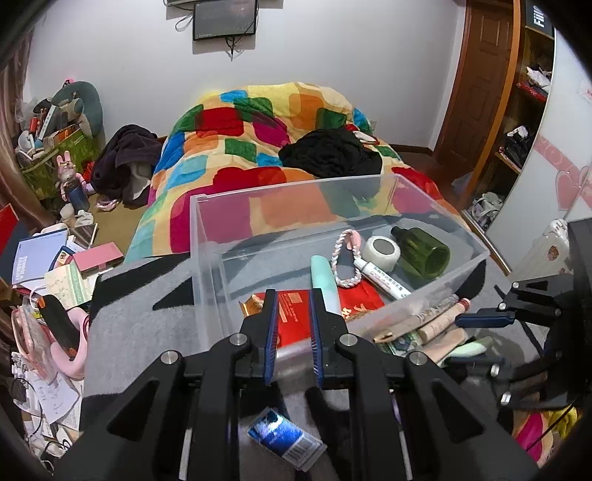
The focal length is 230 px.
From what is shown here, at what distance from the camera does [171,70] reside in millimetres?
1035

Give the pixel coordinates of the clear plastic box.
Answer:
(207,259)

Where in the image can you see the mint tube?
(324,285)

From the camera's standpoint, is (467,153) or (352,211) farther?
(467,153)

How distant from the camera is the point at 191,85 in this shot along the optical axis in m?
1.175

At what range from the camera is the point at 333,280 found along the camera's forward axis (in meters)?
0.200

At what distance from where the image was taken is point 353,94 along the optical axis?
5.101ft

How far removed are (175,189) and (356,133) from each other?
2.181ft

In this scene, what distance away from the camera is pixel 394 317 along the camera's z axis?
0.455 feet

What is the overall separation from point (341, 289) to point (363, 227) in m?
0.119

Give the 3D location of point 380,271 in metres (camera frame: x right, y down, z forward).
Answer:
(0.085, 0.033, 0.218)

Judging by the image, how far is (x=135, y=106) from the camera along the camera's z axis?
1.102 metres

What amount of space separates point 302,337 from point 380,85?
81.32 inches

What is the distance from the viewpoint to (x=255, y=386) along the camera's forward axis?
0.218ft

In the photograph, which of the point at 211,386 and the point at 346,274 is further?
the point at 346,274

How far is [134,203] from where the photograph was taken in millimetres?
684

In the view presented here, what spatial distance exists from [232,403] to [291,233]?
0.224m

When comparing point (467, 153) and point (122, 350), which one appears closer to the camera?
point (122, 350)

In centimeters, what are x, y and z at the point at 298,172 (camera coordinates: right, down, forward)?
(0.4, -15.3, 51.3)
